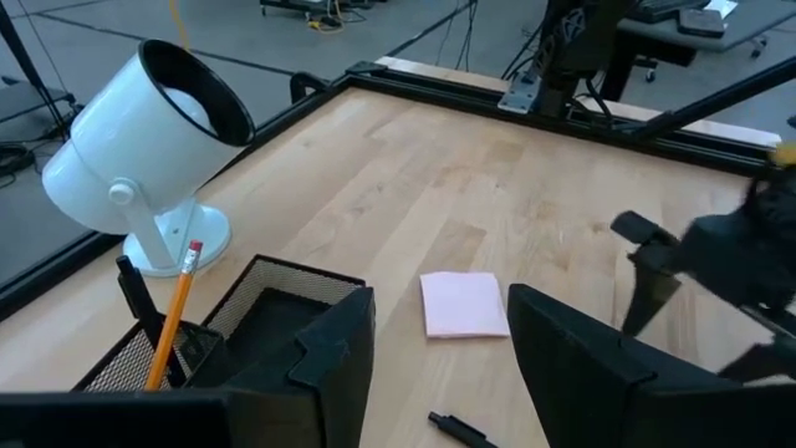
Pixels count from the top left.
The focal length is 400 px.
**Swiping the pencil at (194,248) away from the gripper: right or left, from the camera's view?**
left

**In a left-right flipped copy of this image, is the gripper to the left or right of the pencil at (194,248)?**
left

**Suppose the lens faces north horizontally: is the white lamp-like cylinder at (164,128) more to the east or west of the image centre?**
west

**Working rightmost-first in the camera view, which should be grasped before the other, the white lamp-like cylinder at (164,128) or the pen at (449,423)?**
the pen

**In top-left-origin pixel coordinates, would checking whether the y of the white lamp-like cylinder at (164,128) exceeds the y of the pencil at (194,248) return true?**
no

